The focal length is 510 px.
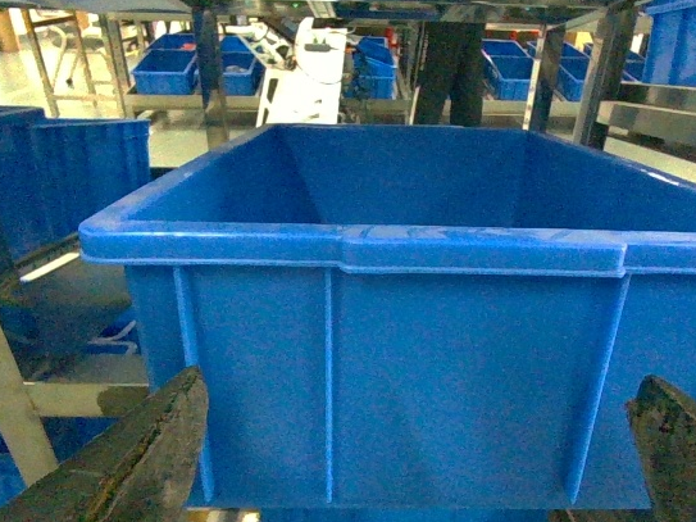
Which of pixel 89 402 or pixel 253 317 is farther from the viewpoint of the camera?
pixel 89 402

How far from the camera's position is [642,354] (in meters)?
0.248

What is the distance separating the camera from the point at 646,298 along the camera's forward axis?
23.5 cm

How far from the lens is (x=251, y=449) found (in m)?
0.277

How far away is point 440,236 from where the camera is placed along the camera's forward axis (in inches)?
8.64

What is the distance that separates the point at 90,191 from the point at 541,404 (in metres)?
0.758

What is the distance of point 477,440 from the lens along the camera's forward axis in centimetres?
27.2

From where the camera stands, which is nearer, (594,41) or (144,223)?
(144,223)

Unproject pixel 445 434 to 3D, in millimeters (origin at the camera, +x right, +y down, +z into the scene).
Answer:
(52, 93, 271)

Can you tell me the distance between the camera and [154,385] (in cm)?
25.6

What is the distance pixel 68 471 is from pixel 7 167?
2.290ft

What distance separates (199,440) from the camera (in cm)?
9.7

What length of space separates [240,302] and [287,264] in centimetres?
3.3

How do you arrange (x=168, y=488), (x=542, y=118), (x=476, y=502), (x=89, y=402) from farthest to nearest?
(x=542, y=118)
(x=89, y=402)
(x=476, y=502)
(x=168, y=488)

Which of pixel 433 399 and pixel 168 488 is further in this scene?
pixel 433 399

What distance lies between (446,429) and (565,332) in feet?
0.266

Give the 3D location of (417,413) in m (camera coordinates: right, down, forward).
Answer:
(0.036, 0.080, 0.266)

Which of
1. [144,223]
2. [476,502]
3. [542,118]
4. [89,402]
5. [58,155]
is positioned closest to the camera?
[144,223]

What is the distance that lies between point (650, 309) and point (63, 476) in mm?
249

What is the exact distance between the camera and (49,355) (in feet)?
1.509

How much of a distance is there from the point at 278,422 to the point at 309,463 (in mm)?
32

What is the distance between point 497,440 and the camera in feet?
0.892

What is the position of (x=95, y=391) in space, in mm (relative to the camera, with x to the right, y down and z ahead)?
(-208, 108, 427)
